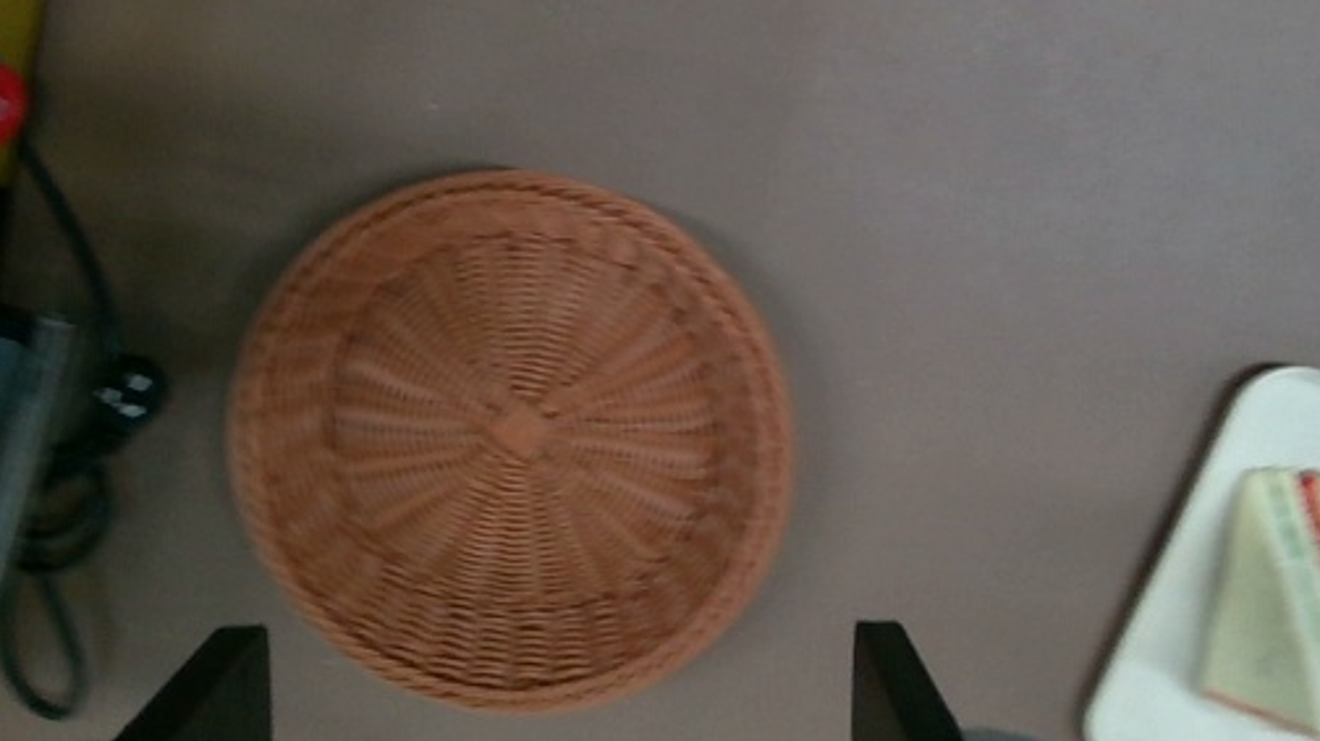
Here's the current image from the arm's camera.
To fit around the basket, the fingers should spread 292 millimeters.
Along the camera's viewing axis, the basket is 562 millimeters out.
